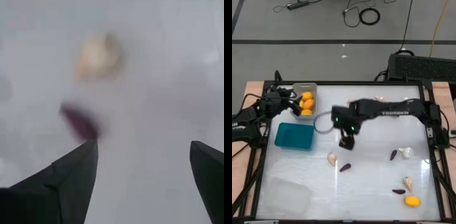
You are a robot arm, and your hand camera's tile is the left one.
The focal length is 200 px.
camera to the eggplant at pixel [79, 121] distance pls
23.5cm
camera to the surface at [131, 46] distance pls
21.9cm
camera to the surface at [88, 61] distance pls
24.0cm
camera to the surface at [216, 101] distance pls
19.8cm
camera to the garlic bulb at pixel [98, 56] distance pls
23.2cm
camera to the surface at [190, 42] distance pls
19.7cm
